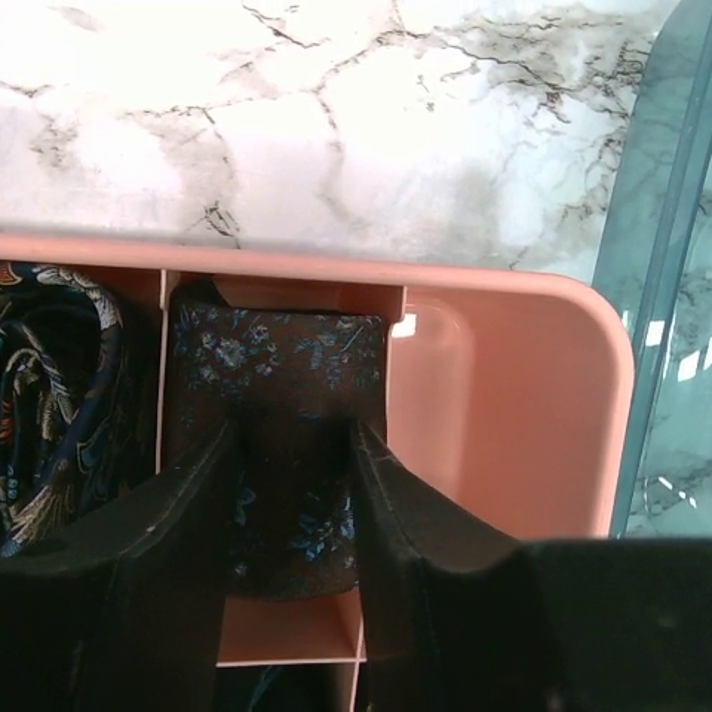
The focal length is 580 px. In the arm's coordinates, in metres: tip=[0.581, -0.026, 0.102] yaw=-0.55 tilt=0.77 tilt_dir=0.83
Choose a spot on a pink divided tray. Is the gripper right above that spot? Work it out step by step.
Pink divided tray: at (511, 370)
Going straight down, the gripper lands at: (290, 436)
Gap right in the picture ≈ 0.086 m
Gap up in the picture ≈ 0.008 m
Picture right, in the arm's axes = (cos(yaw), sin(yaw)) = (cos(-0.55), sin(-0.55)) = (0.853, -0.523)
Picture up, in the arm's axes = (-sin(yaw), cos(yaw)) = (0.523, 0.853)
Move = gap right × picture right + gap up × picture up = 0.086 × (0.853, -0.523) + 0.008 × (0.523, 0.853) = (0.078, -0.038) m
Goal = tip + move = (0.581, -0.026) + (0.078, -0.038) = (0.659, -0.064) m
Length of the move = √(0.078² + (-0.038)²) = 0.087 m
Lined up (within 0.02 m)? 0.087 ≥ 0.02, so no
